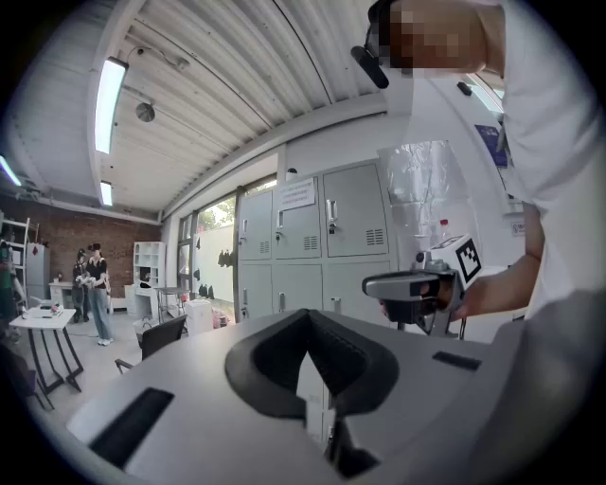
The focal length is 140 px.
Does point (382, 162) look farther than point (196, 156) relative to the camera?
No

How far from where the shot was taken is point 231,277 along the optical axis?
211.5 cm

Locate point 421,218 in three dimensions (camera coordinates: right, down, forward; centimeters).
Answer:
(54.0, -10.4, 55.0)

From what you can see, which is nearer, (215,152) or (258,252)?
(258,252)

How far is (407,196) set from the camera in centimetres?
58.2

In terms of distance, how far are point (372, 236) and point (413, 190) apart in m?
0.324

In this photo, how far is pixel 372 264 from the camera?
0.549 metres

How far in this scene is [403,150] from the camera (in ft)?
1.950

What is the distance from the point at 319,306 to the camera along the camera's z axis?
625 mm

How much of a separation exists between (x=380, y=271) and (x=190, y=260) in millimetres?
3695

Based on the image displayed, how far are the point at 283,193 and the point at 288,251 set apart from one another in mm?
332

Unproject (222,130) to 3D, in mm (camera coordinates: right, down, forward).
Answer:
(-1001, -1334, 1323)

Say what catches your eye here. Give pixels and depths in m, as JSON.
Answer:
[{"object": "lockers", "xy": [312, 238], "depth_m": 0.682}]

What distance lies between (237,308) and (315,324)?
234.3 cm

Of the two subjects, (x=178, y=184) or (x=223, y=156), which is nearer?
(x=223, y=156)

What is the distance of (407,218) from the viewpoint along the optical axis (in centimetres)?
58.0

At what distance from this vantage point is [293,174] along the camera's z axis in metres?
0.819

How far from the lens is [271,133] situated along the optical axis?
142.5 centimetres
